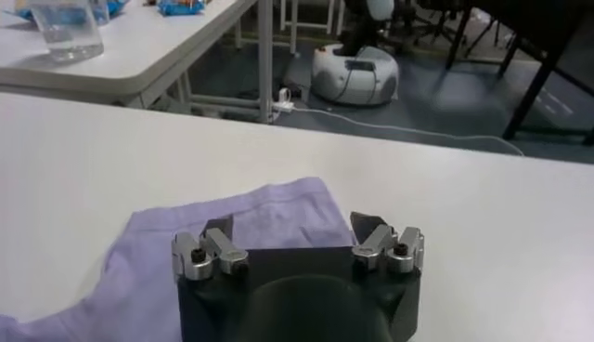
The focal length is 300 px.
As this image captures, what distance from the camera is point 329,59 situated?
6.300ft

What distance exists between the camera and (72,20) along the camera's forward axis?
16.62 inches

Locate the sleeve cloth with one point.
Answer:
[148,256]

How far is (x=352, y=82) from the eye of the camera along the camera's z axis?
1.873m
